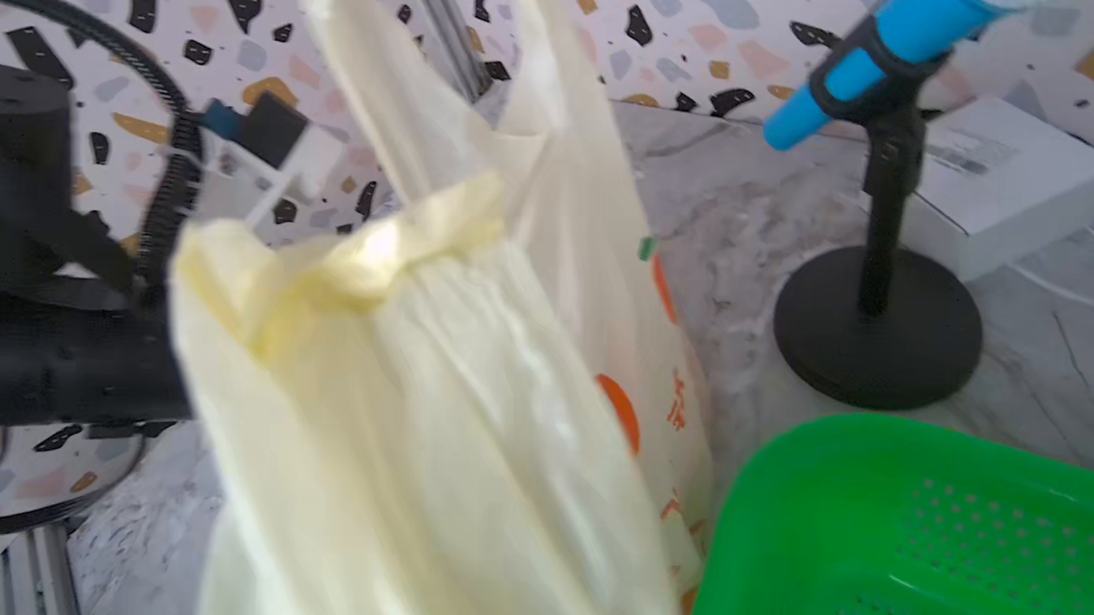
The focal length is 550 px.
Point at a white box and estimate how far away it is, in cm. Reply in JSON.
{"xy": [1014, 182], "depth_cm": 33.8}
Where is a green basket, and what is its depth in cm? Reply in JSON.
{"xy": [950, 591], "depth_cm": 26.7}
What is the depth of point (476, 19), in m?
0.729
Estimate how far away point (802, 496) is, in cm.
27.4
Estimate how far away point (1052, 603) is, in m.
0.239
